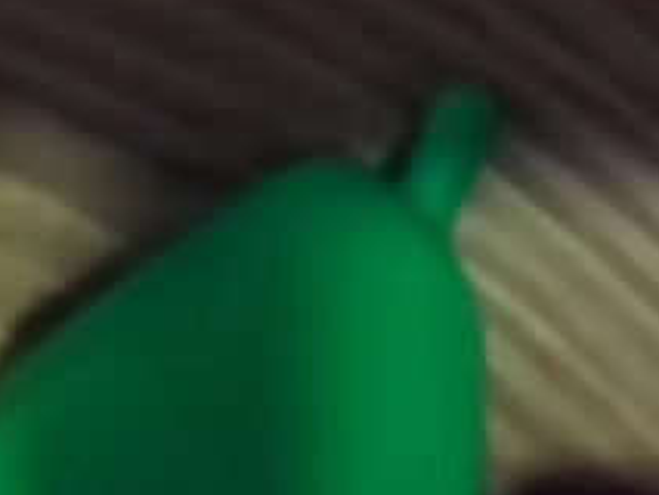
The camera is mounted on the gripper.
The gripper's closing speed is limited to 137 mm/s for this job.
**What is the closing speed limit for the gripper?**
The gripper's closing speed limit is 137 mm/s.

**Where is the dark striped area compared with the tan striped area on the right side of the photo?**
The dark striped area is above the tan striped area.

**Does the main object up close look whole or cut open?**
The visible part looks whole, with a smooth, unbroken surface.

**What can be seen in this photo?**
A smooth green object with a short stub at its top is in view, against a blurry striped background of dark and tan areas.

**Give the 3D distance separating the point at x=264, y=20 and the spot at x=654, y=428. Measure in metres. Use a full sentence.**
The Euclidean distance from the point at x=264, y=20 to the spot at x=654, y=428 measures 0.067 m.

